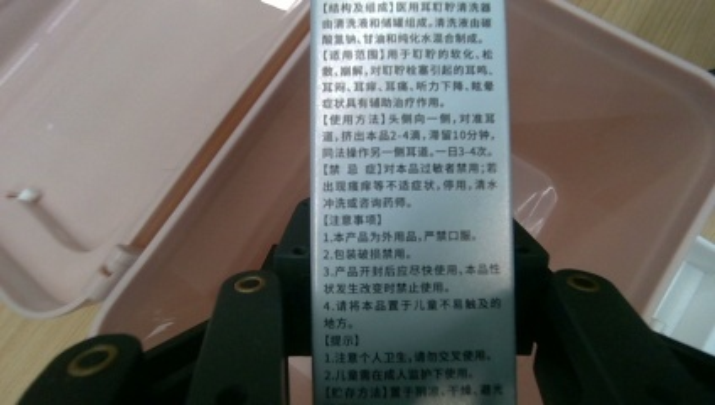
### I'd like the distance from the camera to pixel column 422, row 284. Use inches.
2.7 inches.

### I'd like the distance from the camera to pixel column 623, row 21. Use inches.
10.7 inches.

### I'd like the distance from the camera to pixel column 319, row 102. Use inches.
2.8 inches.

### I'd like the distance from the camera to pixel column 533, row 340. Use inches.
3.0 inches.

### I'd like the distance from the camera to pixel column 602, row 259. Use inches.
6.4 inches.

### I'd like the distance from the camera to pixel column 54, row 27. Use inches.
7.8 inches.

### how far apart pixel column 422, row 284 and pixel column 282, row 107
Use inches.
I'd say 4.2 inches.

